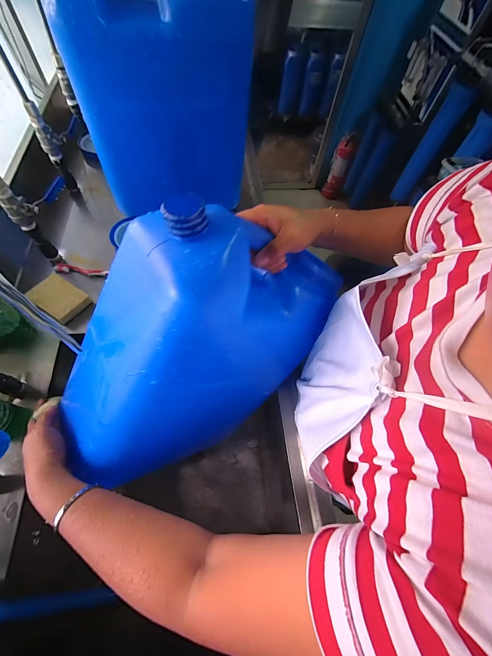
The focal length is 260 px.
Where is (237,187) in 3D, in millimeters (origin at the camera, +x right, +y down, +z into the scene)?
(-22, -368, 688)

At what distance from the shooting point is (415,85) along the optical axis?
143.9cm

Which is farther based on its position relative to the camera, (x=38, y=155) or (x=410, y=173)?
(x=410, y=173)

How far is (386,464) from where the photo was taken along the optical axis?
0.190m

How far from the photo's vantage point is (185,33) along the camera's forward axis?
41.6 centimetres

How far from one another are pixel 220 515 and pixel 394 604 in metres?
0.671

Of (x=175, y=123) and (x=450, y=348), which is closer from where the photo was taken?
(x=450, y=348)

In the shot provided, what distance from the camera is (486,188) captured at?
0.755 feet

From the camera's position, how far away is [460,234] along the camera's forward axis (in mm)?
231

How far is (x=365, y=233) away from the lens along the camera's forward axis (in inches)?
14.97

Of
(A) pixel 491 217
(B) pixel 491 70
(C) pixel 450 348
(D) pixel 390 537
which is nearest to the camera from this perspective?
(D) pixel 390 537

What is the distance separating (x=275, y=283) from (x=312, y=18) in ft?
6.213

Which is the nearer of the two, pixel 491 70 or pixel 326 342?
pixel 326 342

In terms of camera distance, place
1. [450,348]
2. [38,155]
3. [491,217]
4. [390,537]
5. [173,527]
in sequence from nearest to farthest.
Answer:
[390,537]
[450,348]
[491,217]
[173,527]
[38,155]

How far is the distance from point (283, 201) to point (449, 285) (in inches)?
88.79

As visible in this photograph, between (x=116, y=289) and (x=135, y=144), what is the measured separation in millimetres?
422

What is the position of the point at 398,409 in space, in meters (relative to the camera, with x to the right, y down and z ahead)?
(0.116, 0.062, 0.199)

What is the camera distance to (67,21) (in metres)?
0.379

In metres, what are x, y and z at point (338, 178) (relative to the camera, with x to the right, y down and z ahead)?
(0.713, -1.155, 2.022)

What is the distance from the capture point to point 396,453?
187 millimetres

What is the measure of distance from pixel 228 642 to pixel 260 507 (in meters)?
0.551

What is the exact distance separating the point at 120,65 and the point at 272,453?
927 mm

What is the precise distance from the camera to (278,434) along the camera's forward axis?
0.814 metres
